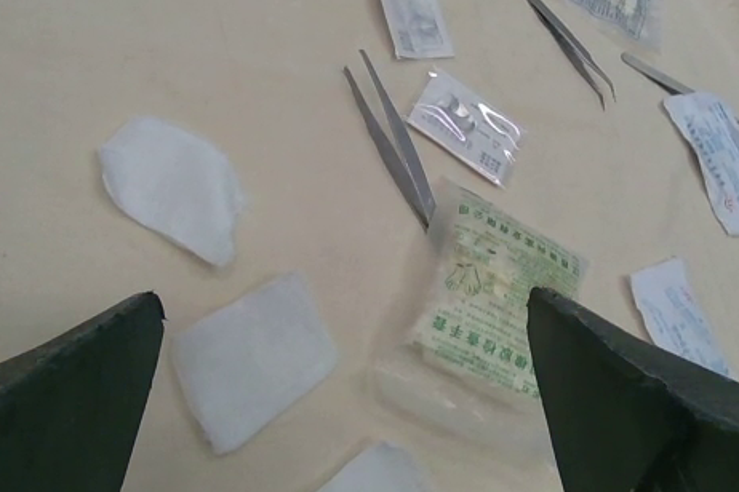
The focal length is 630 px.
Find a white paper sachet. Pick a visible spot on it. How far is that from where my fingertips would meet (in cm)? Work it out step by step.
Where the fingertips would meet: pixel (345, 300), depth ≈ 14.8 cm
White paper sachet: pixel (258, 355), depth ≈ 24.8 cm
Forward = object depth - fingertip depth = 24.8 - 14.8 = 10.0 cm
Right of the fingertips ≈ -4.0 cm
Down from the fingertips ≈ 3.9 cm
Total distance = sqrt(forward^2 + right^2 + down^2) = sqrt(10.0^2 + (-4.0)^2 + 3.9^2) = 11.5 cm
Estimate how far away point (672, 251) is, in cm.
38.6
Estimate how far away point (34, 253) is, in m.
0.23
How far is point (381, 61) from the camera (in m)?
0.35
